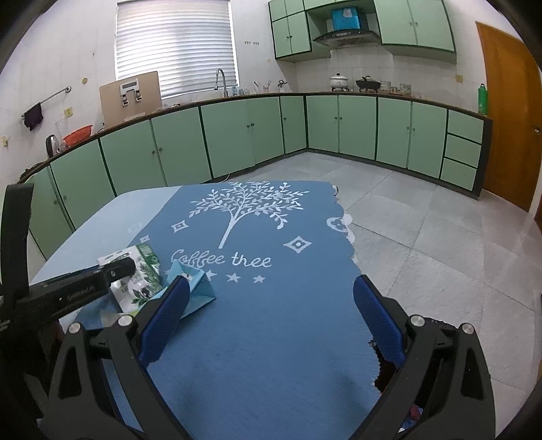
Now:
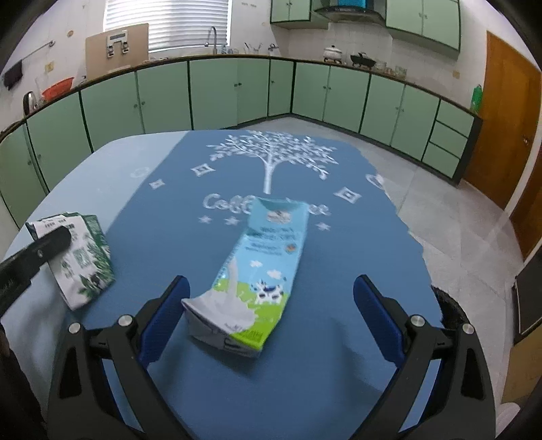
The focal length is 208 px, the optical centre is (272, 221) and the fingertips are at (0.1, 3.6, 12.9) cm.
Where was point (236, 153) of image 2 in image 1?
[212, 208]
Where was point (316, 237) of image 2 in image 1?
[248, 290]
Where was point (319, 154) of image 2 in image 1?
[289, 201]
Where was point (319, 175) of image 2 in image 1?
[277, 225]
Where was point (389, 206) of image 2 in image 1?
[344, 250]
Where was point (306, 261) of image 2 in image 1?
[227, 311]
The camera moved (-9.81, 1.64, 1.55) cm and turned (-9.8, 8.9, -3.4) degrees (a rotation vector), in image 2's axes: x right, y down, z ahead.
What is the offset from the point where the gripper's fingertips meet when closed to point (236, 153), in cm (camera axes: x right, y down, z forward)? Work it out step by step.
Match in image 1: (212, 208)
Lens distortion: small
Without the rotation = (212, 208) rotated by (9.8, -8.9, 3.4) degrees = (175, 165)
Shift in x = 175 − 236 = -61 px
Pixels from centre = 175 − 272 = -97 px
Depth = (focal length × move right − pixels from centre × move ahead) ÷ shift = (208 × (-9.81) − (-97) × 1.55) ÷ (-61) = (-2040.48 − (-150.35)) ÷ (-61) = -1890.13 ÷ (-61) = 31.0 cm
Right of the camera ≈ -5.6 cm
Down from the camera ≈ -10.7 cm
Offset = (right, down, depth) − fingertips = (-5.6, -10.7, 31.0) − (0.1, 3.6, 12.9) = (-5.7, -14.3, 18.1) cm
Between the fingers? no
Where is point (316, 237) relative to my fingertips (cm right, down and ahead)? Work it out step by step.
Match in image 1: (248, 290)
Lens distortion: small
Without the rotation = (248, 290) rotated by (9.8, -8.9, 3.4) degrees = (213, 251)
Shift in x = 213 − 316 = -103 px
Pixels from centre = 213 − 272 = -59 px
Depth = (focal length × move right − pixels from centre × move ahead) ÷ shift = (208 × (-9.81) − (-59) × 1.55) ÷ (-103) = (-2040.48 − (-91.45)) ÷ (-103) = -1949.03 ÷ (-103) = 18.9 cm
Right of the camera = (x − centre x) × depth ÷ focal length = (316 − 272) × 18.9 ÷ 208 = 4.0 cm
Down from the camera = (y − centre y) × depth ÷ focal length = (237 − 221) × 18.9 ÷ 208 = 1.5 cm
Offset = (right, down, depth) − fingertips = (4.0, 1.5, 18.9) − (0.1, 3.6, 12.9) = (3.9, -2.1, 6.0) cm
Between the fingers? no
